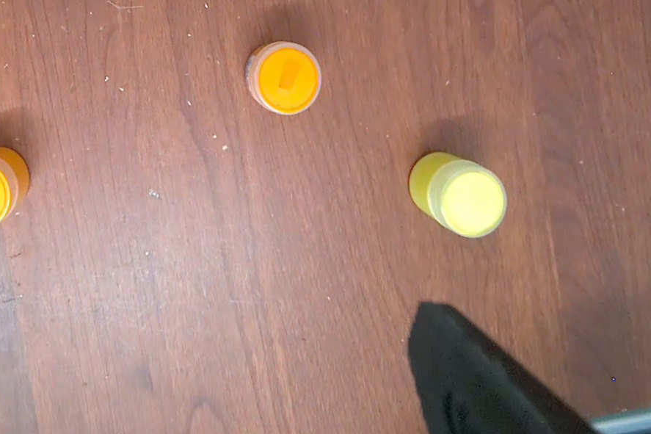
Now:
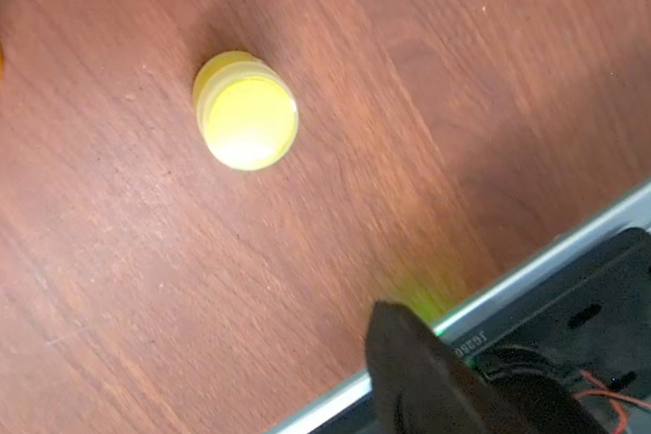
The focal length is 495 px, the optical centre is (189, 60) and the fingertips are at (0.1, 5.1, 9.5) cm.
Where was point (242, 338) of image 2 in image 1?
[367, 370]
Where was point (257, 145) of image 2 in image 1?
[474, 218]
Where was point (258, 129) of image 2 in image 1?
[479, 209]
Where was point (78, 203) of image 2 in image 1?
[301, 206]
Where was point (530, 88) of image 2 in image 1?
[637, 282]
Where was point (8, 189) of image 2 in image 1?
[260, 173]
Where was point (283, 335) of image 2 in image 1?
[397, 384]
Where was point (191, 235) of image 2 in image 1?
[366, 270]
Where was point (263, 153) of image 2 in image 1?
[475, 226]
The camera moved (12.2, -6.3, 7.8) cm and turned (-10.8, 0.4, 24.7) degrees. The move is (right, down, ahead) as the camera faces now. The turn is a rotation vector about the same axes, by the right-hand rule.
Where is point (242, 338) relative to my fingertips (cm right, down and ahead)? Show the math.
Same point in image 1: (367, 370)
Lens distortion: small
Without the rotation = (367, 370) rotated by (10.8, -0.4, -24.7) degrees = (435, 164)
Shift in x = 435 − 242 = 193 px
Pixels from centre = 435 − 189 = 246 px
Depth = (focal length × move right − pixels from centre × move ahead) ÷ shift = (495 × 12.2 − 246 × 7.8) ÷ 193 = (6039 − 1918.8) ÷ 193 = 4120.2 ÷ 193 = 21.3 cm
Right of the camera ≈ 2.3 cm
Down from the camera ≈ 11.2 cm
From the fingertips = (right, down, depth) − fingertips = (2.3, 11.2, 21.3) − (0.1, 5.1, 9.5) = (2.2, 6.1, 11.8) cm
Would closing now pinch that exact spot? no
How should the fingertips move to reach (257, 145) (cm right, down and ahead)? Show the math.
Same point in image 1: (474, 218)
Lens distortion: small
Without the rotation = (474, 218) rotated by (10.8, -0.4, -24.7) degrees = (484, -5)
Shift in x = 484 − 257 = 227 px
Pixels from centre = 484 − 189 = 295 px
Depth = (focal length × move right − pixels from centre × move ahead) ÷ shift = (495 × 12.2 − 295 × 7.8) ÷ 227 = (6039 − 2301) ÷ 227 = 3738 ÷ 227 = 16.5 cm
Right of the camera ≈ 2.3 cm
Down from the camera ≈ 2.6 cm
From the fingertips = (right, down, depth) − fingertips = (2.3, 2.6, 16.5) − (0.1, 5.1, 9.5) = (2.2, -2.5, 7.0) cm
Would closing now pinch that exact spot? no
